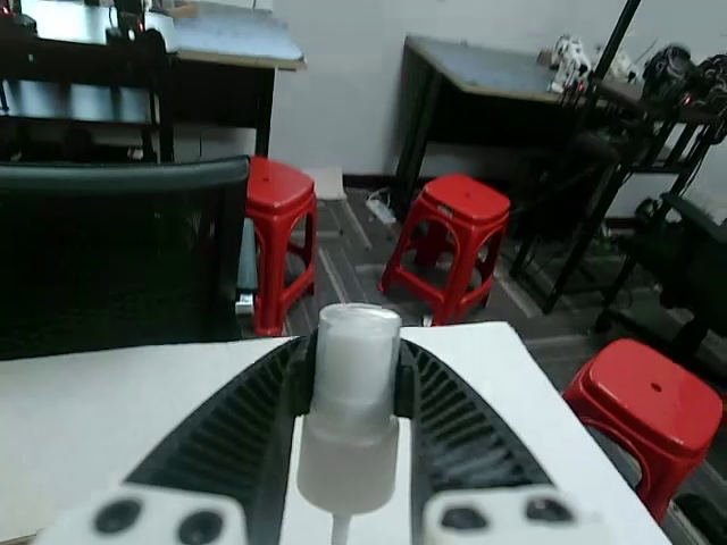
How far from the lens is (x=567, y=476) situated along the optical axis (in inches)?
21.24

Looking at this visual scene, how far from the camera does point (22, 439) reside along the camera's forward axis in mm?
456

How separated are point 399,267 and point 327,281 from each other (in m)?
0.261

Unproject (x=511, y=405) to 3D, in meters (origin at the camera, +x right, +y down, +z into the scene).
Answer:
(0.162, 0.156, 0.601)

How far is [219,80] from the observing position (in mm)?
1581

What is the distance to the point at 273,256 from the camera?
1.412 metres

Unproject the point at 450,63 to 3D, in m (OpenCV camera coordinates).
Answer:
(0.277, -0.755, 1.848)

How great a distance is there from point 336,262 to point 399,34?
958 millimetres

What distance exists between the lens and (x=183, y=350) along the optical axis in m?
0.572

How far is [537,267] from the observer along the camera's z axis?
217.0cm

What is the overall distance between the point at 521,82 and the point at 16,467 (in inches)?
72.17

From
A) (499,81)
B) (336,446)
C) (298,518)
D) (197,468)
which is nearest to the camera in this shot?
(197,468)

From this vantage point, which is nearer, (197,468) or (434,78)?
(197,468)

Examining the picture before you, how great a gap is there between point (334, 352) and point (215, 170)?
0.558 m

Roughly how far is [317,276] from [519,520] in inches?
70.17

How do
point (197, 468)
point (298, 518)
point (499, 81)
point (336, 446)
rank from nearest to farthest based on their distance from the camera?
1. point (197, 468)
2. point (336, 446)
3. point (298, 518)
4. point (499, 81)

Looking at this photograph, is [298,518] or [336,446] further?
[298,518]

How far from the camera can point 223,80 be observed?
1.586 metres

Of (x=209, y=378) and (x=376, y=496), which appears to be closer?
(x=376, y=496)

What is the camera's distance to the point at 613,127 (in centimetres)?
176.4

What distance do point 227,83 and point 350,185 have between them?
879 millimetres

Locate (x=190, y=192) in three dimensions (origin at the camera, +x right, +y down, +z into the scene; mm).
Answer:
(-228, -100, 639)

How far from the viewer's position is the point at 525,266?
2153 millimetres
